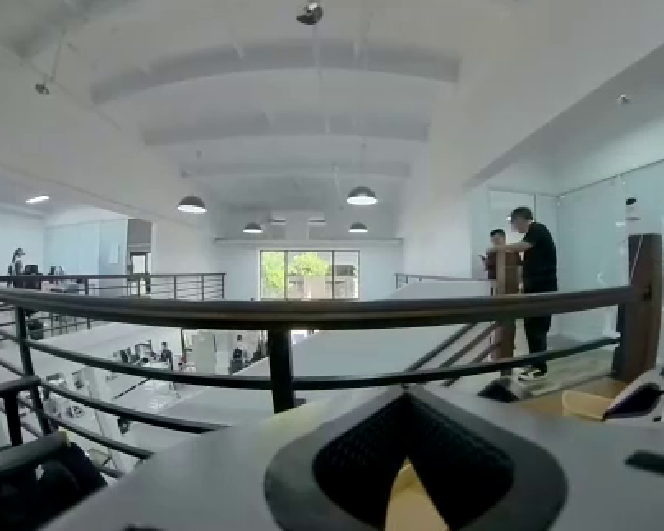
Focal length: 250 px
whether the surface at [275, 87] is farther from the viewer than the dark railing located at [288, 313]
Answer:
Yep.
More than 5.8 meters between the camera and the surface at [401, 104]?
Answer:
Nope.
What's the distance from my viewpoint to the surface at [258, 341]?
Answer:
The depth is 744 centimeters.
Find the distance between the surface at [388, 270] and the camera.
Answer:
Close to 581 centimeters.
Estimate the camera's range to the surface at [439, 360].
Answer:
Around 207 centimeters.
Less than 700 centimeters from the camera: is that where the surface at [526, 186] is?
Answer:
Yep.
